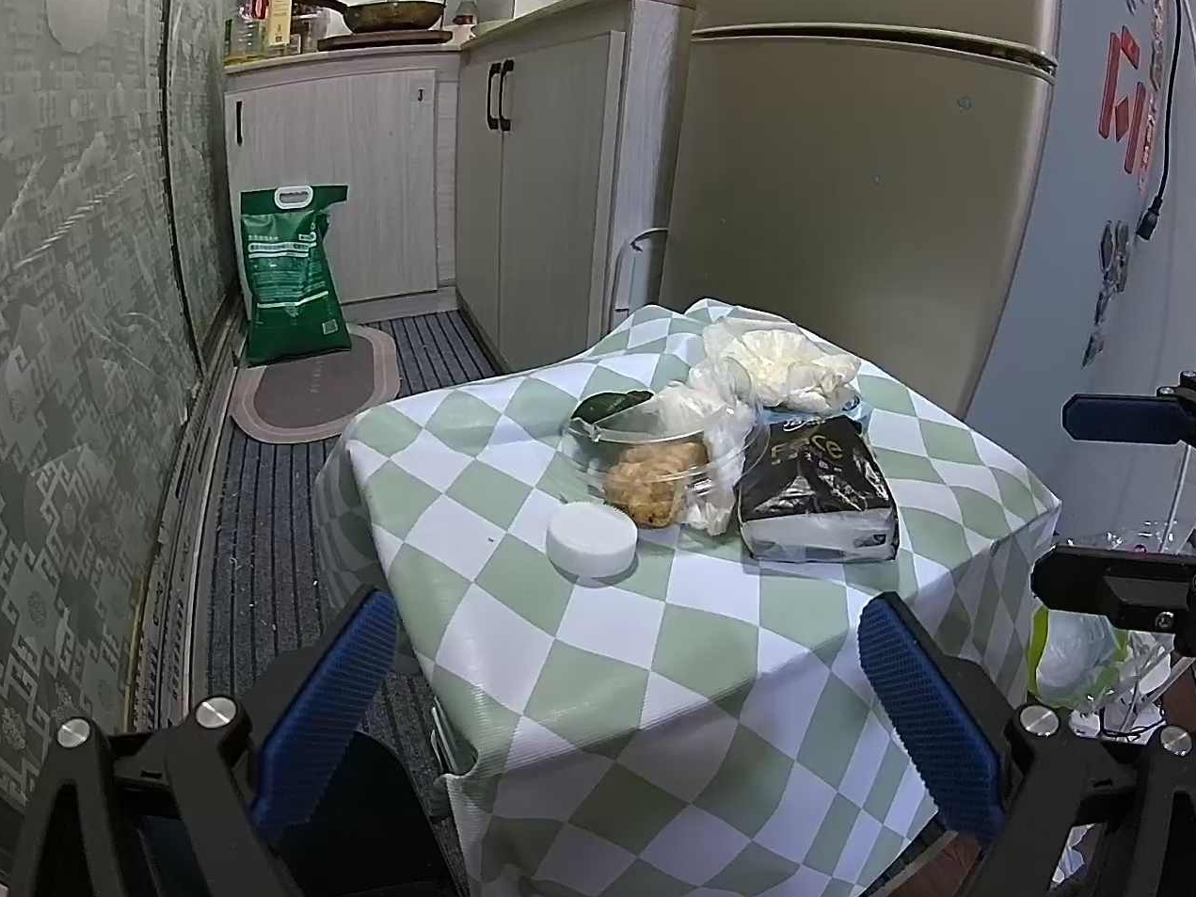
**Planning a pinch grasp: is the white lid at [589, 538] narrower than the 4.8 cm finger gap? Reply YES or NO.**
YES.

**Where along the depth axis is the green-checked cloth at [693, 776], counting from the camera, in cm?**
I'd say 13.9 cm.

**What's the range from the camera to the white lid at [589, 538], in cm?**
Around 18.8 cm.

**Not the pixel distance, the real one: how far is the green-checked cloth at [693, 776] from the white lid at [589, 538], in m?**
My estimate is 0.084 m.

